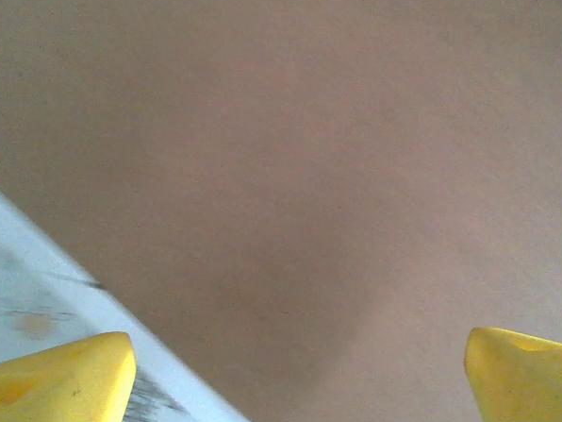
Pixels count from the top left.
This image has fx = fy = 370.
Work out how far the spot at pixel (561,358) is from the camera's viewpoint.
[1] 3.6 cm
[2] 7.0 cm
2

How far are the spot at pixel (176,336) and the spot at pixel (178,335) from each other?
0.1 cm

Give me the range from the camera to the spot at pixel (320,218).
[1] 18.3 cm
[2] 40.1 cm
1

How far away from the viewer does the spot at pixel (211,154) sit?
[1] 4.5 cm
[2] 19.0 cm
[3] 9.3 cm
[4] 2.2 cm
2

What's the distance from my viewpoint to the spot at pixel (454,390)?
[1] 5.1 cm
[2] 16.8 cm
[3] 2.8 cm
[4] 9.3 cm
2

